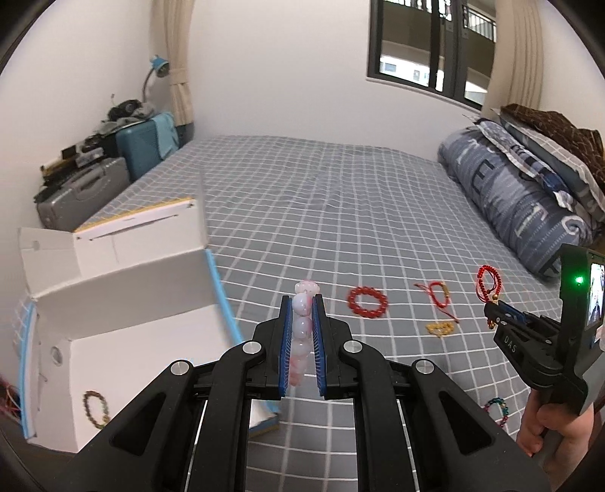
Find the depth of the spot at (496, 198).
A: 62 centimetres
B: 232 centimetres
C: 119 centimetres

A

How much farther from the viewer is the grey checked bed @ (340, 196) than the open white box @ (124, 302)?
A: 121 centimetres
B: 192 centimetres
C: 77 centimetres
D: 49 centimetres

D

How much farther into the scene does the spot at (280, 141) lie than the spot at (137, 364)?
A: 163 centimetres
B: 315 centimetres
C: 85 centimetres

C

What's the distance from my viewpoint to the spot at (163, 258)?
A: 49 centimetres
B: 27 centimetres

B

I'd like the distance from the camera to the spot at (267, 381).
A: 10 centimetres
B: 7 centimetres

B

Report the depth value at the spot at (295, 243).
A: 53 centimetres
B: 31 centimetres

A

Say the depth of the spot at (363, 347).
A: 8 centimetres
B: 12 centimetres

A

I'd like to know the distance between the grey checked bed @ (340, 196) and the spot at (267, 381).
A: 74 centimetres
B: 105 centimetres

A

